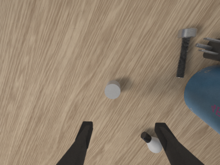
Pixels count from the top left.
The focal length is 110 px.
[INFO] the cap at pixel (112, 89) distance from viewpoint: 0.15m
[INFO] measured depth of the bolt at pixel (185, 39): 0.13m
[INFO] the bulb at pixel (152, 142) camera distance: 0.17m
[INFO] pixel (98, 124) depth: 0.19m
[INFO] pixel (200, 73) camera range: 0.14m
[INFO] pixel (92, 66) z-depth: 0.17m
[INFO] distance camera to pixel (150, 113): 0.18m
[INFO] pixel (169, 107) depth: 0.17m
